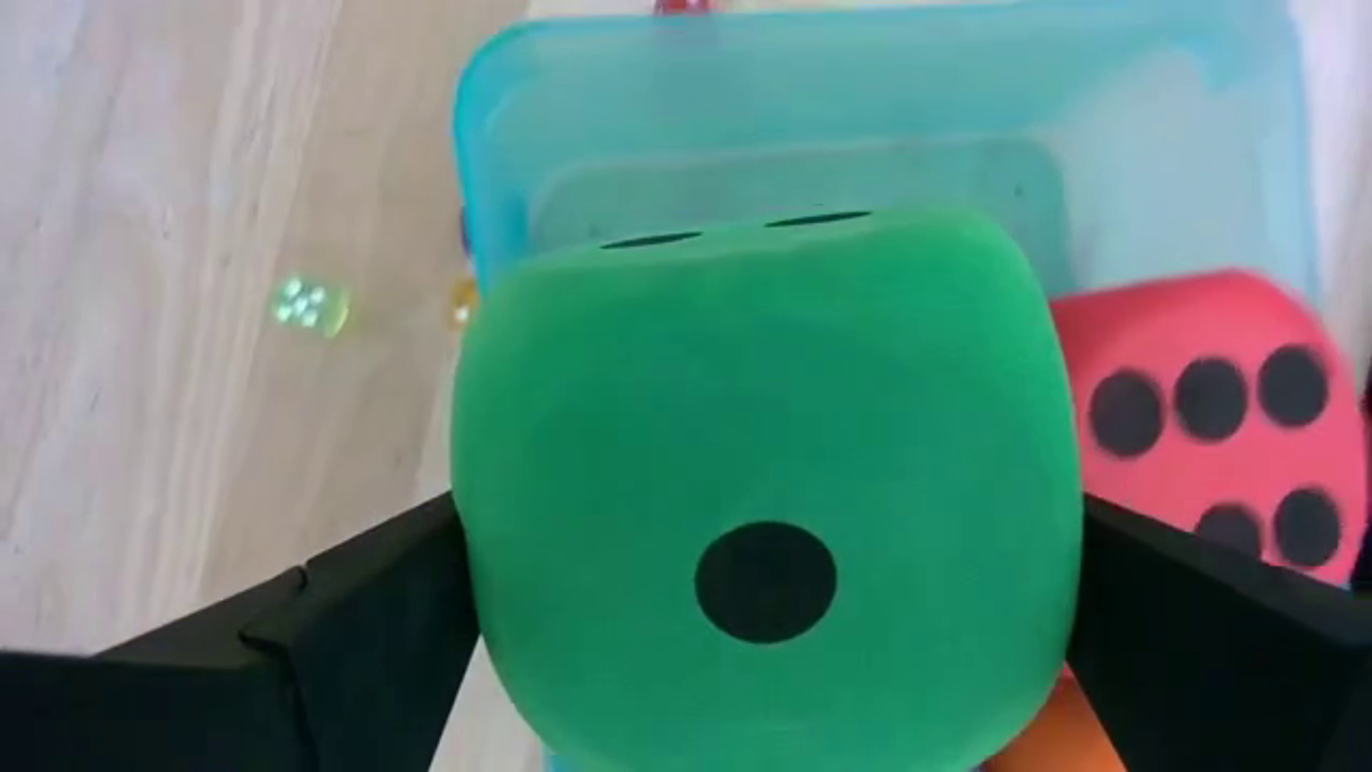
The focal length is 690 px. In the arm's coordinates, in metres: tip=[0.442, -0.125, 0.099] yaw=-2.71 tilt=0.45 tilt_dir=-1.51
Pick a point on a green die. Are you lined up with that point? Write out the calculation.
Green die: pixel (764, 449)
Where the gripper would land: (756, 505)
Gap right in the picture ~ -0.009 m
Gap up in the picture ~ 0.010 m
Picture right, in the arm's axes = (cos(yaw), sin(yaw)) = (cos(-2.71), sin(-2.71)) = (-0.908, -0.418)
Picture up, in the arm's axes = (-sin(yaw), cos(yaw)) = (0.418, -0.908)
Move = gap right * picture right + gap up * picture up = -0.009 * (-0.908, -0.418) + 0.010 * (0.418, -0.908) = (0.012, -0.005) m
New position = tip + move = (0.442, -0.125) + (0.012, -0.005) = (0.454, -0.130) m
Distance to move = sqrt(0.012**2 + (-0.005)**2) = 0.013 m
Lined up (within 0.02 m)? 0.013 < 0.02, so yes
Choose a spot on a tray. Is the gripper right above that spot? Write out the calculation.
Tray: pixel (860, 108)
Where the gripper would land: (756, 505)
Gap right in the picture ~ 0.056 m
Gap up in the picture ~ 0.111 m
Picture right, in the arm's axes = (cos(yaw), sin(yaw)) = (cos(-2.71), sin(-2.71)) = (-0.908, -0.418)
Picture up, in the arm's axes = (-sin(yaw), cos(yaw)) = (0.418, -0.908)
Move = gap right * picture right + gap up * picture up = 0.056 * (-0.908, -0.418) + 0.111 * (0.418, -0.908) = (-0.004, -0.124) m
New position = tip + move = (0.442, -0.125) + (-0.004, -0.124) = (0.438, -0.249) m
Distance to move = sqrt((-0.004)**2 + (-0.124)**2) = 0.124 m
Lined up (within 0.02 m)? 0.124 >= 0.02, so no
